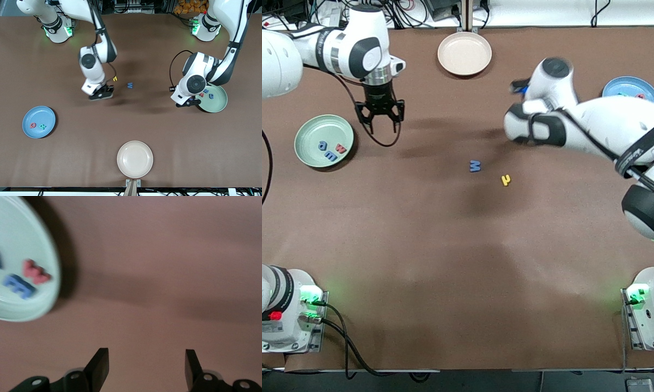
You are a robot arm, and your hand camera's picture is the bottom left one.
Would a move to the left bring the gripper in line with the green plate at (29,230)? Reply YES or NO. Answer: YES
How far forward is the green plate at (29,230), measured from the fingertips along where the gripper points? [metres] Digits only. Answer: 0.077
